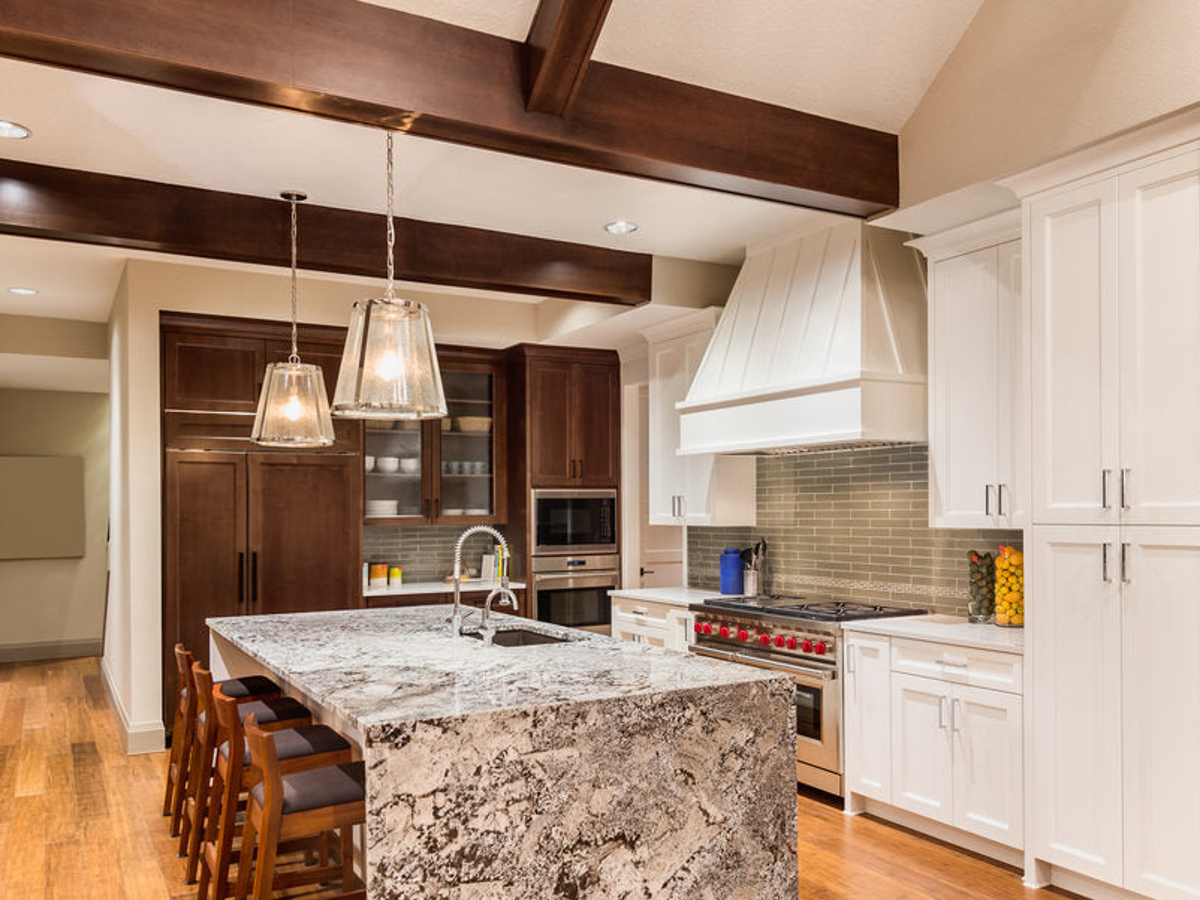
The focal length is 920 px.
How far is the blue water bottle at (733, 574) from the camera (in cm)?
546.9
